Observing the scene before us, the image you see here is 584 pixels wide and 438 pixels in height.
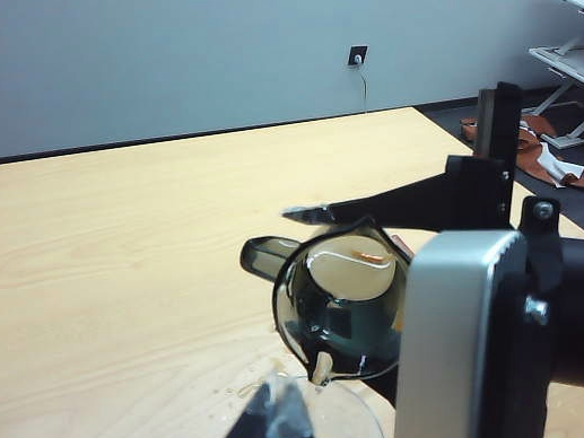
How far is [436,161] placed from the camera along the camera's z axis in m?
0.828

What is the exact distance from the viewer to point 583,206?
2.307 m

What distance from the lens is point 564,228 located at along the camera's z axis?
2.396 feet

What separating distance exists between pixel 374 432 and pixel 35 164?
1.707ft

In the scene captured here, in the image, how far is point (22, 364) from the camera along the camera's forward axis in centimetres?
45.5

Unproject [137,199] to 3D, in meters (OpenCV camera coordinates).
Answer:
(-0.190, -0.025, 0.645)

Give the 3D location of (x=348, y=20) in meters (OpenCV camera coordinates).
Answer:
(0.244, -0.859, 2.184)

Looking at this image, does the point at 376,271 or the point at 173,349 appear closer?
the point at 376,271

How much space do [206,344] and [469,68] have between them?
267.3cm

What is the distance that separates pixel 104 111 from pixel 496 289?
6.588 feet

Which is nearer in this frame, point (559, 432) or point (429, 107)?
point (559, 432)

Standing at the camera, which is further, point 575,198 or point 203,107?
point 575,198

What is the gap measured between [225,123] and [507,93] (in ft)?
6.902

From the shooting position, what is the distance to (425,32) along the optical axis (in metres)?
2.427

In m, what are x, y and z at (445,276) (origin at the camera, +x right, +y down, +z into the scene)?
(0.036, 0.013, 0.119)

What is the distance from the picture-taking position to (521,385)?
11.6 cm

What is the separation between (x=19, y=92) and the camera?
68.89 inches

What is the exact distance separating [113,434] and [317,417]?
16.2cm

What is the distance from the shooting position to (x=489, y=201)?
0.600ft

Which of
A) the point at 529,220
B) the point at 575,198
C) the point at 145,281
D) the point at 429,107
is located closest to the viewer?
the point at 529,220

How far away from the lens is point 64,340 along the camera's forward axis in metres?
0.478

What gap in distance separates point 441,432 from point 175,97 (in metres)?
2.052

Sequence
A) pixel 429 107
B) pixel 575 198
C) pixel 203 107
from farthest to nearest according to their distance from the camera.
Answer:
pixel 429 107 → pixel 575 198 → pixel 203 107
